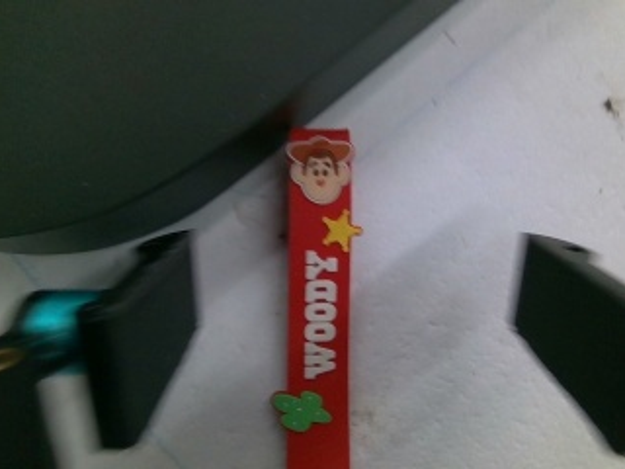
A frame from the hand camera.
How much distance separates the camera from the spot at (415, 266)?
Roughly 123 millimeters.
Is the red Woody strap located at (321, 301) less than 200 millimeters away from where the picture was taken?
Yes.
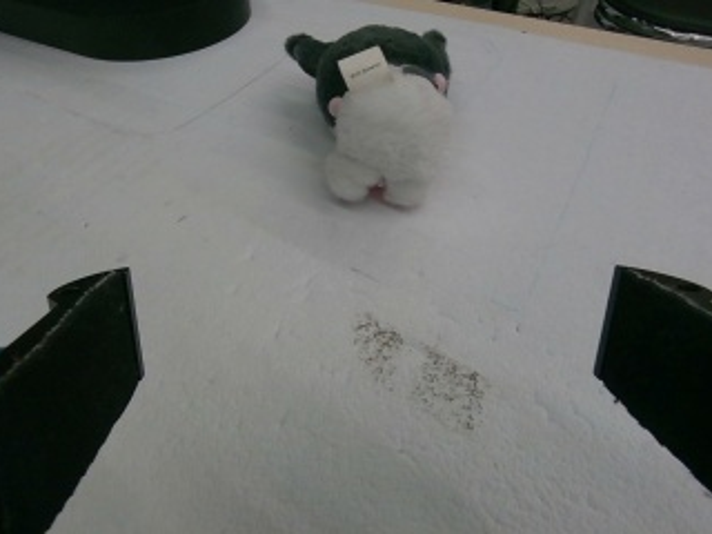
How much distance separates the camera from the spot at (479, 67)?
Roughly 322 millimeters.
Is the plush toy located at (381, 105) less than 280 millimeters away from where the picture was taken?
Yes.
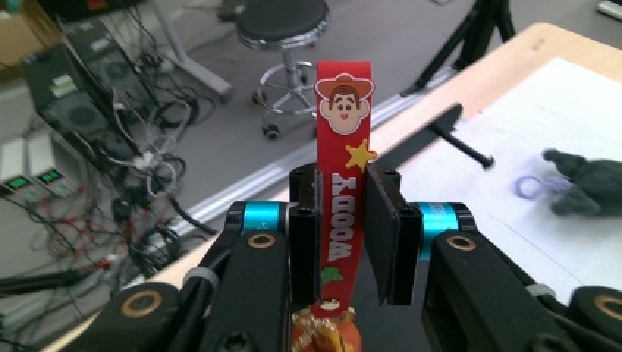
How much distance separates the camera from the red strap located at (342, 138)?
Roughly 94 millimeters.
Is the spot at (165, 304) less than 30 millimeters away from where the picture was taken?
No.
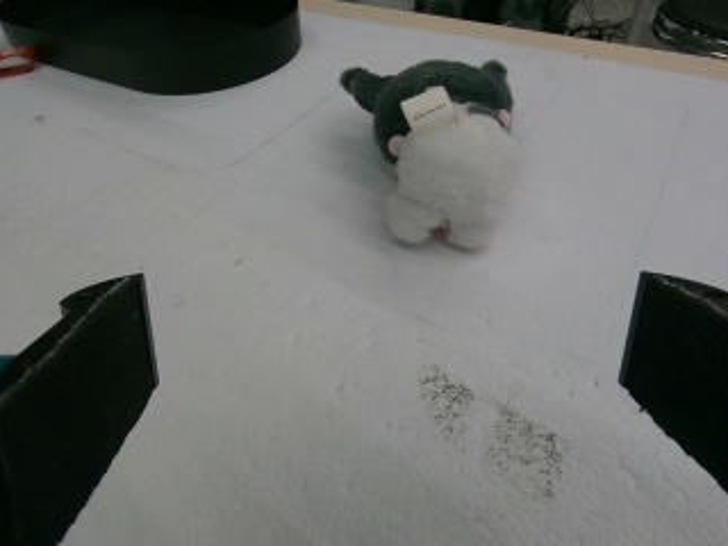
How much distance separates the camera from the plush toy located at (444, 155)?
Roughly 189 millimeters.
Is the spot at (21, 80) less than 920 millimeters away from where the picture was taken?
Yes.
